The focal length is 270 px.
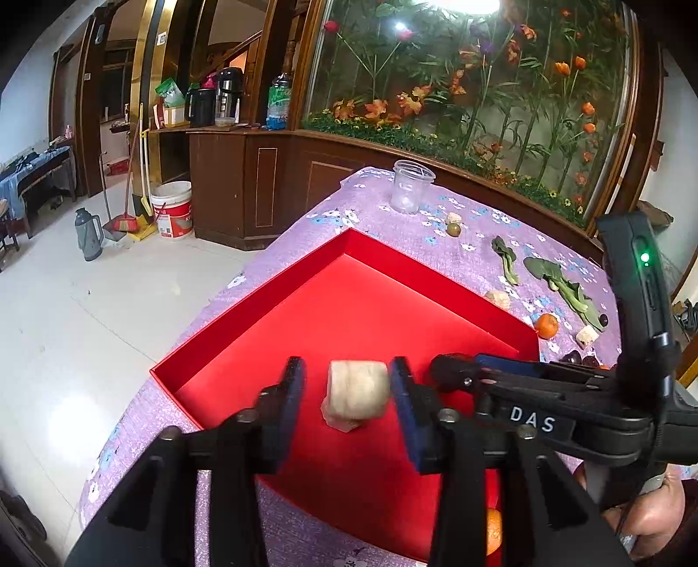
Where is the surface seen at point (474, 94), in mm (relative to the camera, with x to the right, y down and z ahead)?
(617, -971, 929)

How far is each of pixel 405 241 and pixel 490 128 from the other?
1.187 m

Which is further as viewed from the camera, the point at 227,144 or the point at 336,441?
the point at 227,144

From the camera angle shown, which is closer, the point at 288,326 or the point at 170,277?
the point at 288,326

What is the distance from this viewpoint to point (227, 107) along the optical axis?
1220mm

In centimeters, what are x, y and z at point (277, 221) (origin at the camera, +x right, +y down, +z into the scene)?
(-42.8, -43.7, 154.8)

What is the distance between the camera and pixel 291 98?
1086 millimetres

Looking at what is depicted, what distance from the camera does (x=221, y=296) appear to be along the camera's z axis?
0.237 meters

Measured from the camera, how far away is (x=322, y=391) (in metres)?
0.172

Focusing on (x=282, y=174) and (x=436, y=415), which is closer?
(x=436, y=415)

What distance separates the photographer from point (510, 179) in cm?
112.8

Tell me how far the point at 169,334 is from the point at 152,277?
469mm

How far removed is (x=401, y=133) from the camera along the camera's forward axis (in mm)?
1159

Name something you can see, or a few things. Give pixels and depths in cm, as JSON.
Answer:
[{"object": "pale cut chunk", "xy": [358, 395], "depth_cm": 11.4}, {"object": "red box", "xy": [244, 305], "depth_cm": 17.6}]

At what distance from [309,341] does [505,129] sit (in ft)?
4.769

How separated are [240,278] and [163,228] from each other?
1.707 metres

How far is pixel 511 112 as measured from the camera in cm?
93.5

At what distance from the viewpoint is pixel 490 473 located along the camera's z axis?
0.141 metres
